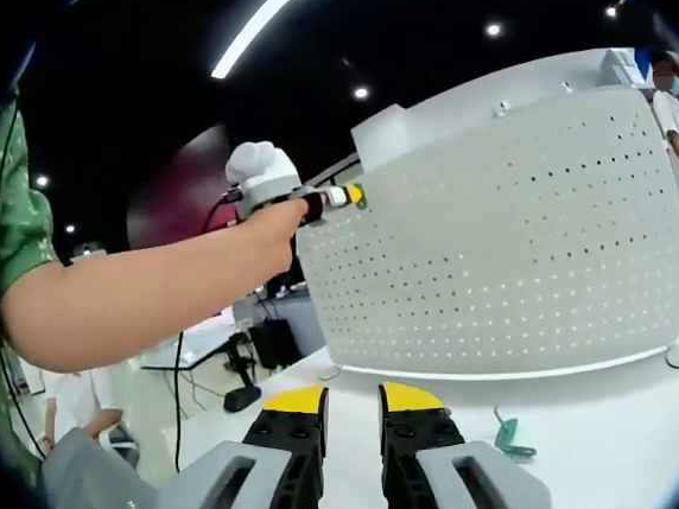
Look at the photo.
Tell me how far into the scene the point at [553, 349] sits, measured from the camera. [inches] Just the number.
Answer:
9.3
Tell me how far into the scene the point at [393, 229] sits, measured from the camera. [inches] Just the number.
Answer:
15.3
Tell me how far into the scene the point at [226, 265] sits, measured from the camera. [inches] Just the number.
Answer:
8.0
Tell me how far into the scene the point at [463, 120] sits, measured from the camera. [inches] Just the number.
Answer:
87.3
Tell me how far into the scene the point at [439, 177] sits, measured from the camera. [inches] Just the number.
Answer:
12.6
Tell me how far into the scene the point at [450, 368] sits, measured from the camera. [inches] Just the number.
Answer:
14.0
